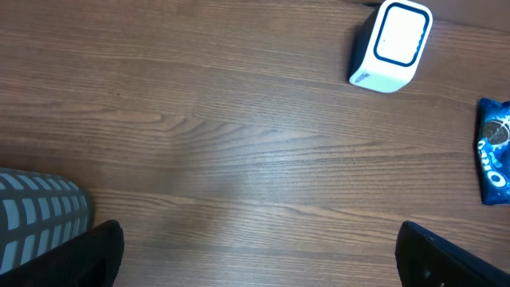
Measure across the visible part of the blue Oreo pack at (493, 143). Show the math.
True span ≈ 18.7 cm
Endpoints: (493, 100), (493, 203)
Apparent span = 203 - 100 = 103 px
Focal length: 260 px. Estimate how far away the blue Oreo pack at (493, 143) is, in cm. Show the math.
Depth = focal length * true span / apparent span = 260 * 18.7 / 103 = 47.2 cm
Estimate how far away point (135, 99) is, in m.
0.411
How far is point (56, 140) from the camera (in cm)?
38.9
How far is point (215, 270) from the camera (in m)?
0.399
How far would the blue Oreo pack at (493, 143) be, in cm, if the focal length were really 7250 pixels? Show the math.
Depth = focal length * true span / apparent span = 7250 * 18.7 / 103 = 1316.3 cm
